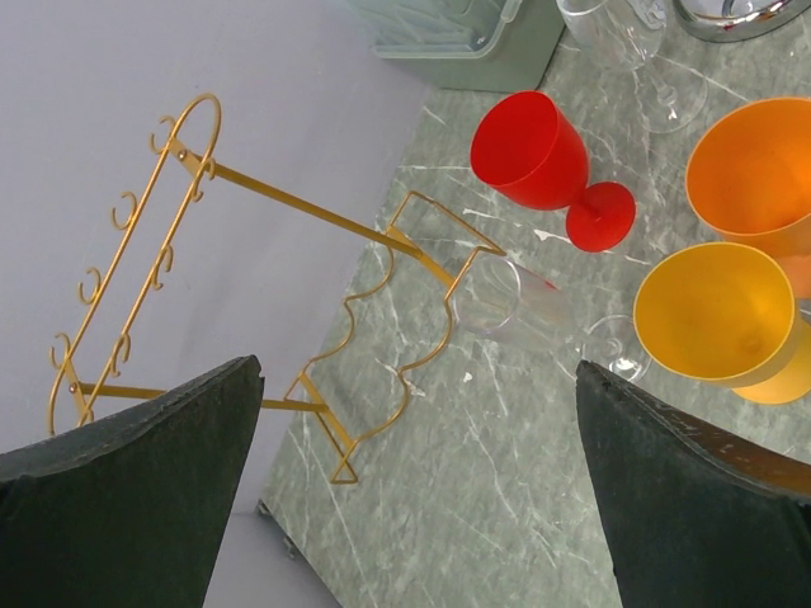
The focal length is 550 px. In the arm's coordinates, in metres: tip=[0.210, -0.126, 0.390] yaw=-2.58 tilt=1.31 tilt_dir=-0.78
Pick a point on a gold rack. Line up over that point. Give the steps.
Gold rack: at (198, 163)
Going straight down, the gripper lands at: (745, 458)
Error right in the image ≈ -0.281 m
Error up in the image ≈ 0.215 m
Image right, in the arm's axes = (cos(yaw), sin(yaw)) = (cos(-2.58), sin(-2.58)) = (-0.846, -0.533)
Image up, in the arm's axes = (-sin(yaw), cos(yaw)) = (0.533, -0.846)
Move = error right × image right + error up × image up = -0.281 × (-0.846, -0.533) + 0.215 × (0.533, -0.846) = (0.352, -0.032) m
Goal = tip + move = (0.210, -0.126) + (0.352, -0.032) = (0.562, -0.158) m
Length of the move = √(0.352² + (-0.032)²) = 0.353 m
Already lined up (within 0.02 m)? 0.353 ≥ 0.02, so no
